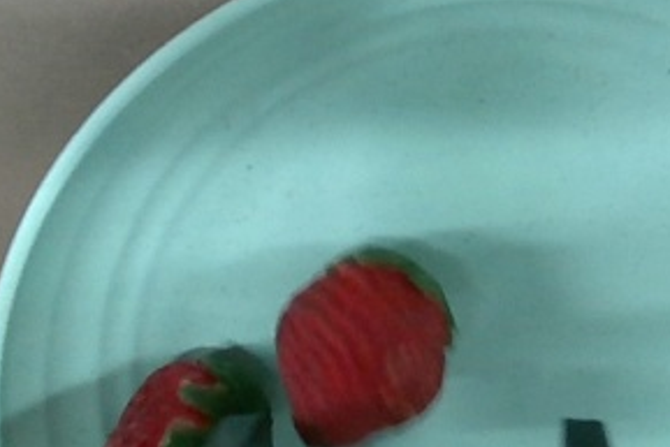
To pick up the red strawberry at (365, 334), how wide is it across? 3.3 cm
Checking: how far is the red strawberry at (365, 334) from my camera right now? 16.2 cm
